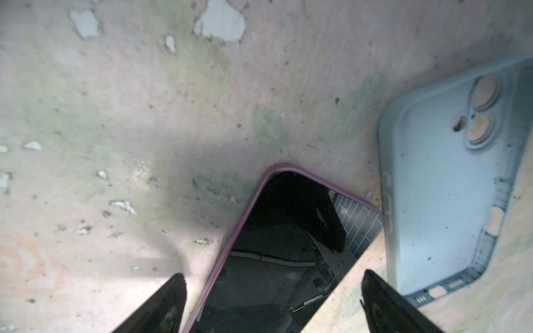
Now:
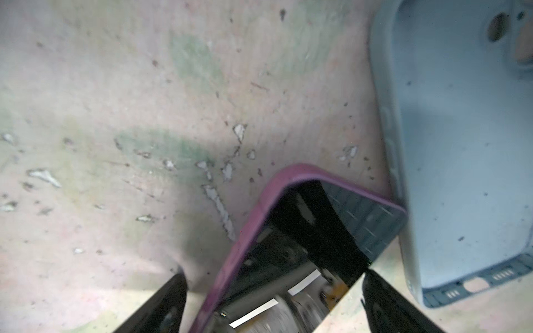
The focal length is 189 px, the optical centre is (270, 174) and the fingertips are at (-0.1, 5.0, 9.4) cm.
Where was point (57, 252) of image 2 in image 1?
[115, 269]
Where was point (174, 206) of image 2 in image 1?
[228, 231]
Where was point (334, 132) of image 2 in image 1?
[358, 180]
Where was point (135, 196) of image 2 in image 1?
[198, 223]
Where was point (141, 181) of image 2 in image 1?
[206, 211]
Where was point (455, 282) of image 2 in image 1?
[423, 290]
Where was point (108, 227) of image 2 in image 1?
[168, 248]
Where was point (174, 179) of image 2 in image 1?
[233, 211]
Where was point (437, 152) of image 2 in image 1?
[418, 199]
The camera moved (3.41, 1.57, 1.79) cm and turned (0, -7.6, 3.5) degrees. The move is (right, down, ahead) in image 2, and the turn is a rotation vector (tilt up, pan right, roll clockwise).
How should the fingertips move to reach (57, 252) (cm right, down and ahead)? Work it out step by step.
In image 1: (115, 269)
Lens distortion: small
With the camera's turn undone = (115, 269) rotated by (0, 7.6, -3.5) degrees = (158, 268)
Parallax in x = 158 - 57 = 101 px
Pixels from centre = 158 - 270 = -112 px
Depth = (focal length * move right - pixels from centre * move ahead) / parallax = (189 * 3.41 - (-112) * 1.79) / 101 = (644.49 - (-200.48)) / 101 = 844.97 / 101 = 8.4 cm
Right of the camera ~ -9.5 cm
Down from the camera ~ 3.2 cm
Offset = (right, down, depth) - fingertips = (-9.5, 3.2, 8.4) - (-0.1, 5.0, 9.4) = (-9.4, -1.8, -1.0) cm
If I closed now, would that point be between the fingertips? no
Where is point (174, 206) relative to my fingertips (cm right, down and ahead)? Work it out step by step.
In image 1: (228, 231)
Lens distortion: small
With the camera's turn undone = (228, 231) rotated by (0, 7.6, -3.5) degrees = (257, 232)
Parallax in x = 257 - 174 = 83 px
Pixels from centre = 257 - 270 = -13 px
Depth = (focal length * move right - pixels from centre * move ahead) / parallax = (189 * 3.41 - (-13) * 1.79) / 83 = (644.49 - (-23.27)) / 83 = 667.76 / 83 = 8.0 cm
Right of the camera = (x - centre x) * depth / focal length = (174 - 270) * 8.0 / 189 = -4.1 cm
Down from the camera = (y - centre y) * depth / focal length = (206 - 174) * 8.0 / 189 = 1.4 cm
Offset = (right, down, depth) - fingertips = (-4.1, 1.4, 8.0) - (-0.1, 5.0, 9.4) = (-4.0, -3.6, -1.4) cm
If I closed now, would that point be between the fingertips? no
